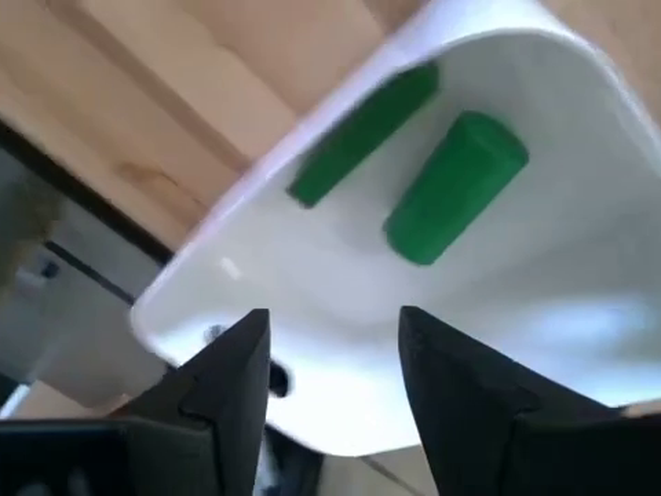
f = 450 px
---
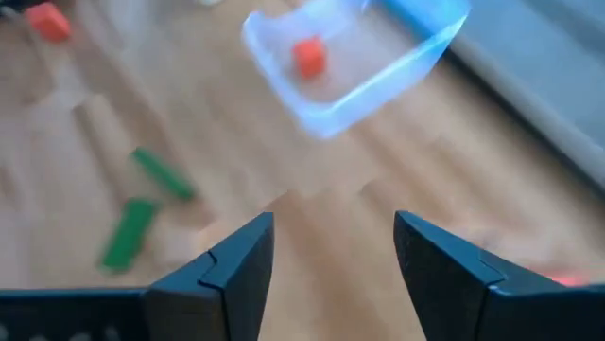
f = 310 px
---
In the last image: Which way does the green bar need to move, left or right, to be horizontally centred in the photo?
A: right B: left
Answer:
A: right
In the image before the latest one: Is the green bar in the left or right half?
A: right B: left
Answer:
A: right
